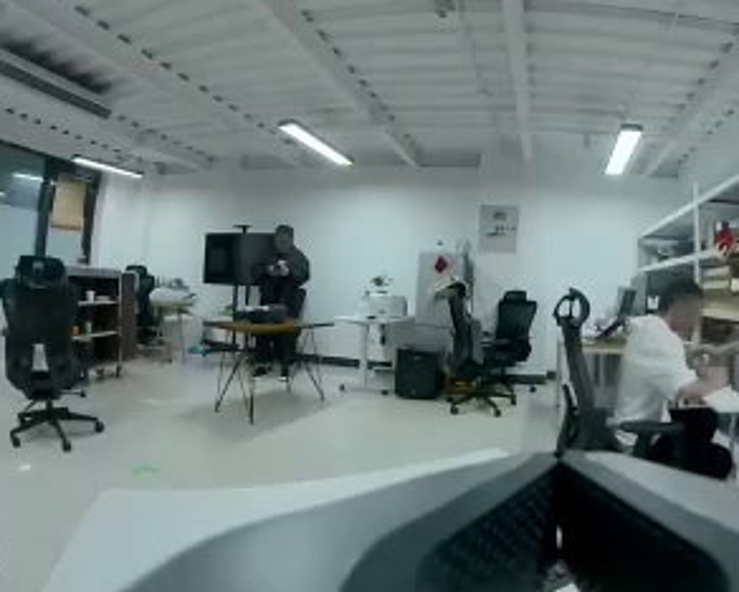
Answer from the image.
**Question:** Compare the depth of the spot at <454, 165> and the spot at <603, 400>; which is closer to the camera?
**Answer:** The spot at <603, 400>.

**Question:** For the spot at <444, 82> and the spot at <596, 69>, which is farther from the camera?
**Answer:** The spot at <444, 82>.

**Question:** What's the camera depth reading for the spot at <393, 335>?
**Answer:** 16.0 ft.

